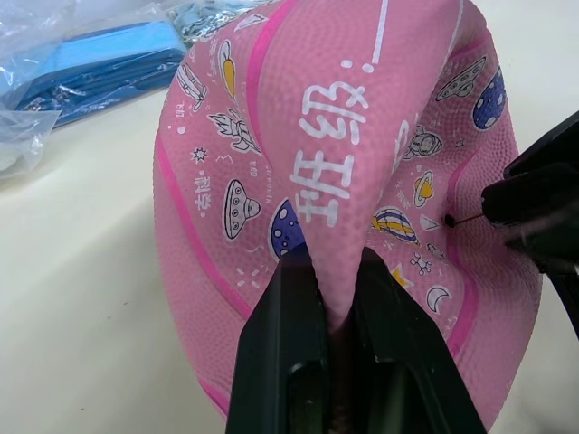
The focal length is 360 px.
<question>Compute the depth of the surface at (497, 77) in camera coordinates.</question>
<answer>13.4 centimetres</answer>
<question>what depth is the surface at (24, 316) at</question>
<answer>23.0 centimetres</answer>
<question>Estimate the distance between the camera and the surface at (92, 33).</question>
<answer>42.9 centimetres</answer>
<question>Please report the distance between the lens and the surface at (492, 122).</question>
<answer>14.1 centimetres</answer>
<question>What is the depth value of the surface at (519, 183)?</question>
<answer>11.2 centimetres</answer>
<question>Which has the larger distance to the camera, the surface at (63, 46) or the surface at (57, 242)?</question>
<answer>the surface at (63, 46)</answer>
